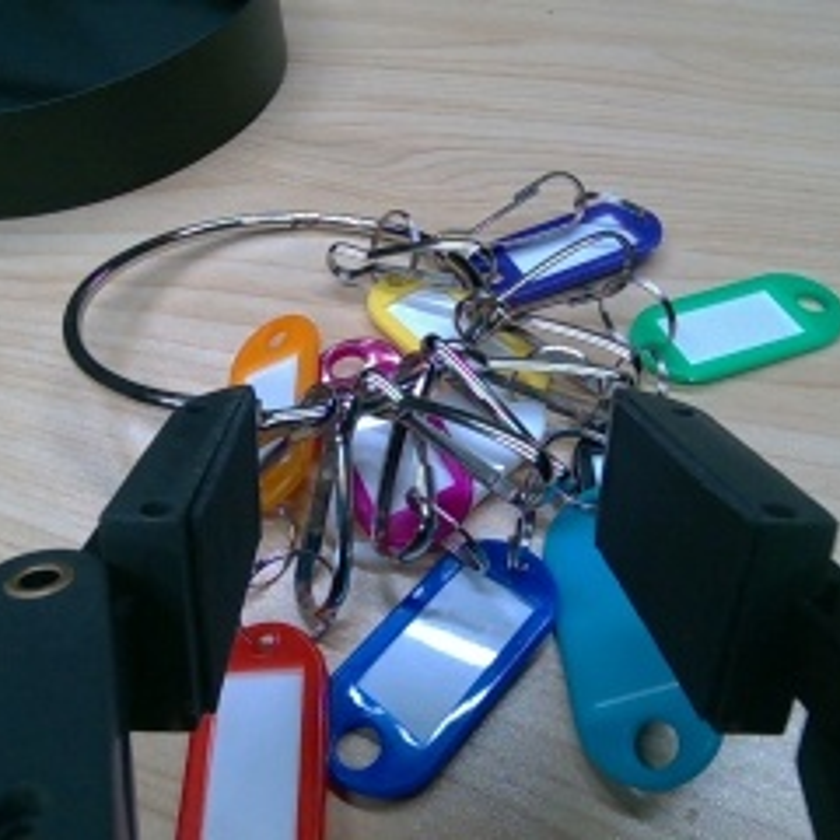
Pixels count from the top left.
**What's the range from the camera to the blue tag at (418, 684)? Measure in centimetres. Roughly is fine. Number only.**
12

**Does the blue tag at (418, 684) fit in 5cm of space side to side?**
Yes.

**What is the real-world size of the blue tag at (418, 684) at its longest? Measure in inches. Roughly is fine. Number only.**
2

